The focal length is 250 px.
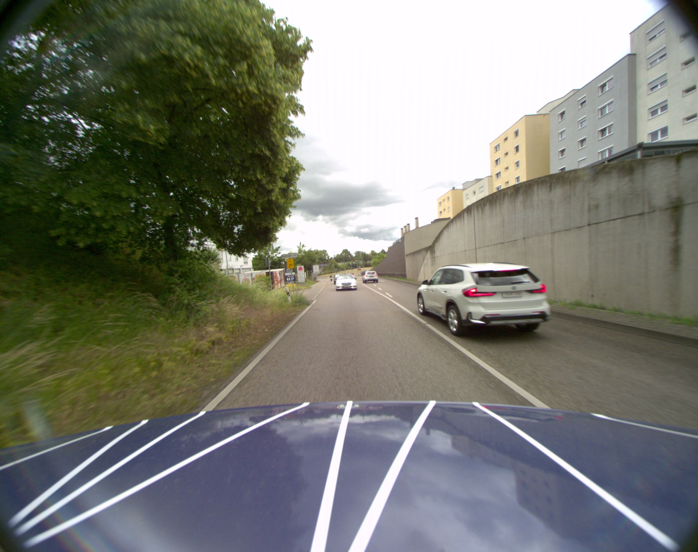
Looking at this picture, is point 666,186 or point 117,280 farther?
point 117,280

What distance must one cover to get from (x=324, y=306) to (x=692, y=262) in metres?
11.1

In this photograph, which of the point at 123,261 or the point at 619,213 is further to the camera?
the point at 123,261

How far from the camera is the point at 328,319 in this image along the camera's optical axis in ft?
29.0

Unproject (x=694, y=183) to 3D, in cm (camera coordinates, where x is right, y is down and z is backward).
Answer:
(645, -178, -460)

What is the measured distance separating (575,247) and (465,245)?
725cm

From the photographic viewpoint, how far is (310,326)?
25.6ft

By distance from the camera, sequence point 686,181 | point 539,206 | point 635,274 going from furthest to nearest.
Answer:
point 539,206, point 635,274, point 686,181

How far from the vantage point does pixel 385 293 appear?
1399 centimetres

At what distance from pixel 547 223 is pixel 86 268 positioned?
14179 mm

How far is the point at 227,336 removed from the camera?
19.3ft

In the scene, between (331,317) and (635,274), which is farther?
(331,317)

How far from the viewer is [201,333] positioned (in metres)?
5.81

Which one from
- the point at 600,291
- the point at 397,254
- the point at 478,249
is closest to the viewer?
the point at 600,291

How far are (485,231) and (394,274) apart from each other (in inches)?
1130

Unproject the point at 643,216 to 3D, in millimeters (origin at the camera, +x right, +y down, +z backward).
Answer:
(6468, -1384, -5415)

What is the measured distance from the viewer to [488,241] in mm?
11846

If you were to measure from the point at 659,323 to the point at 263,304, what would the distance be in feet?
35.2

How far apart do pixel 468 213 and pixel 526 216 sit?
4662 mm

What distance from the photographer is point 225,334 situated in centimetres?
591

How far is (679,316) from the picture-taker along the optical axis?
4.88m

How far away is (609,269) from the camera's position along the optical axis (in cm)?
623

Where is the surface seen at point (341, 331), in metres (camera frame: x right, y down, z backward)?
(-0.27, 1.48, -6.92)
